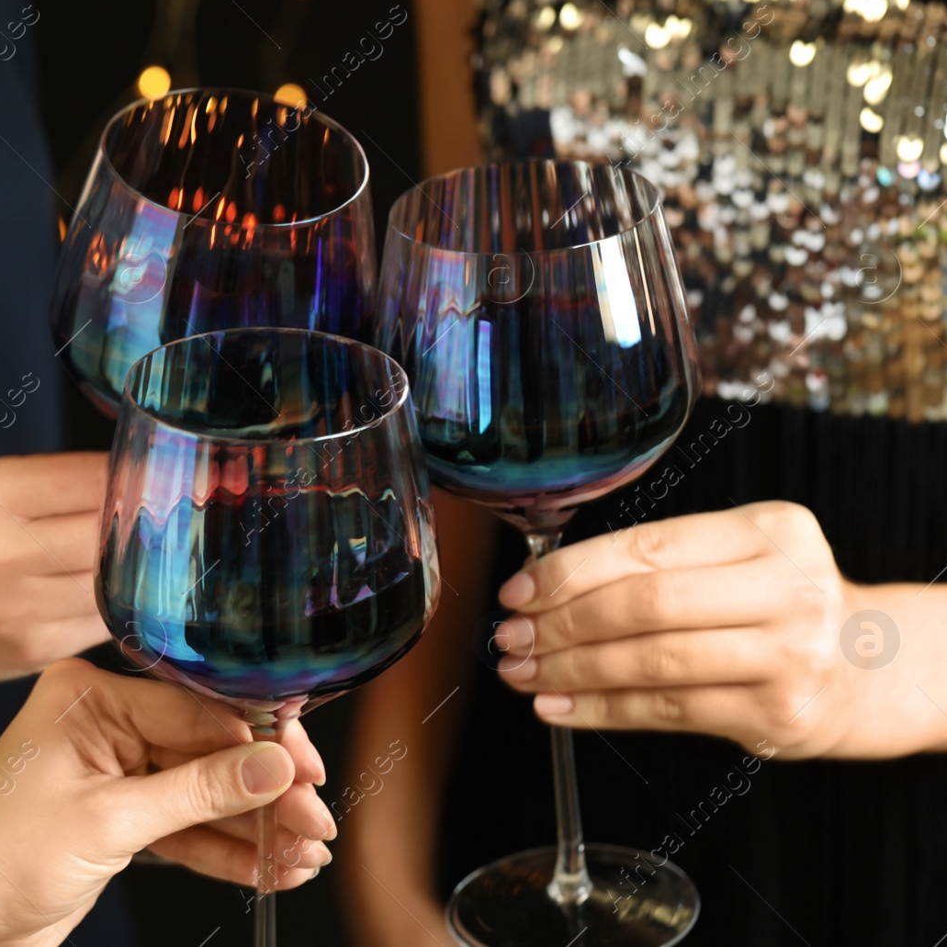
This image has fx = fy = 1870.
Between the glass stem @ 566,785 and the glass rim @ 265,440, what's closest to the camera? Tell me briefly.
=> The glass rim, I think.
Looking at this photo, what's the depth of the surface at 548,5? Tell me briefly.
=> 72.9 cm.
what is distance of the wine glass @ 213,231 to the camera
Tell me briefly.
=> Estimated at 49.8 cm.
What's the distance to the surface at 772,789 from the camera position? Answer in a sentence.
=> The camera is 71.2 cm from the surface at 772,789.
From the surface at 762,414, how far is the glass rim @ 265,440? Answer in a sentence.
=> It's about 35.9 cm.
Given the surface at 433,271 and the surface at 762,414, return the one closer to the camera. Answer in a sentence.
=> The surface at 433,271 sits closer.
